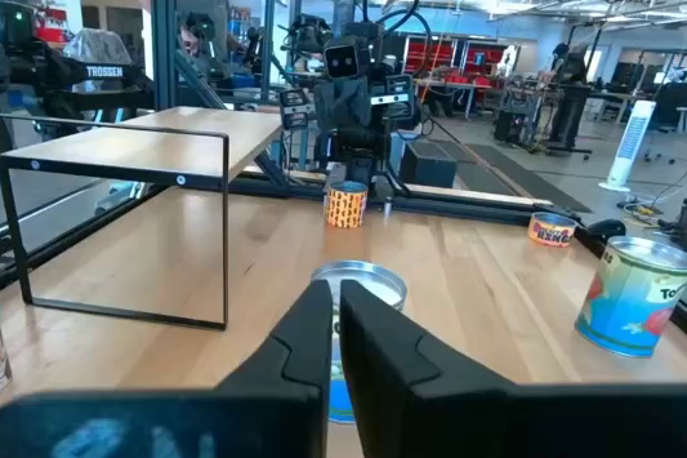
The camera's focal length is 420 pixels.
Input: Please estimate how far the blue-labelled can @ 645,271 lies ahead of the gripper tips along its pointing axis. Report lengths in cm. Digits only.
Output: 24
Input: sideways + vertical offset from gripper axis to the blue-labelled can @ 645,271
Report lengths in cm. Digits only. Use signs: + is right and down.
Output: [29, 11]
